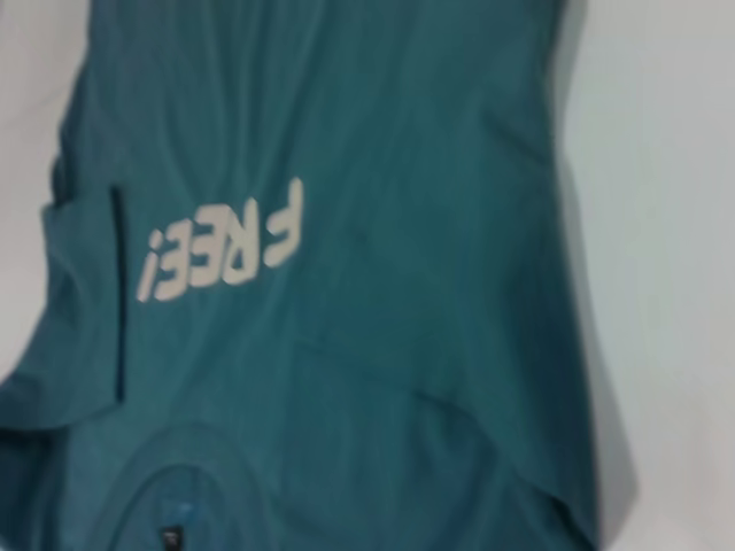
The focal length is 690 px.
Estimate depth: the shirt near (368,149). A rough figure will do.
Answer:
0.37 meters.
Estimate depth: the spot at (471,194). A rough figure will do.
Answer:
0.31 meters.
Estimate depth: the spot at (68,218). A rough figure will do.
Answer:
0.60 meters.
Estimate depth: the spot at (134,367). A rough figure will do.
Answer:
0.48 meters.
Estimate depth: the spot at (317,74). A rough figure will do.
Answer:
0.42 meters.
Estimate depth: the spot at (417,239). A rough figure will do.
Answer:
0.33 meters.
